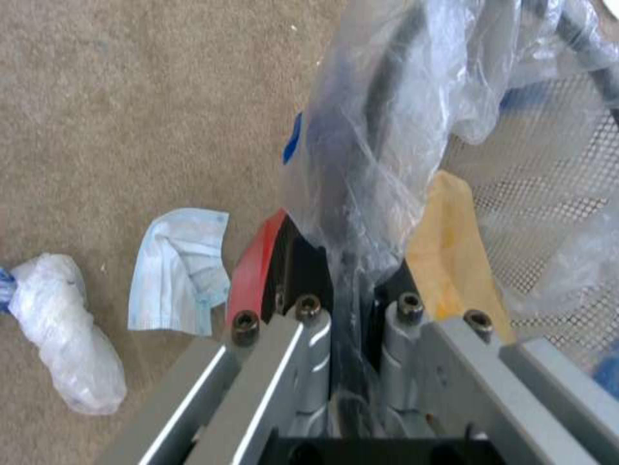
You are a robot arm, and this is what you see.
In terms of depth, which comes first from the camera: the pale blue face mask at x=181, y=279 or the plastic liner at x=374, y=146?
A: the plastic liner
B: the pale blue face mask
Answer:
A
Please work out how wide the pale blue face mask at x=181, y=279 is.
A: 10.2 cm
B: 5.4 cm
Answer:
A
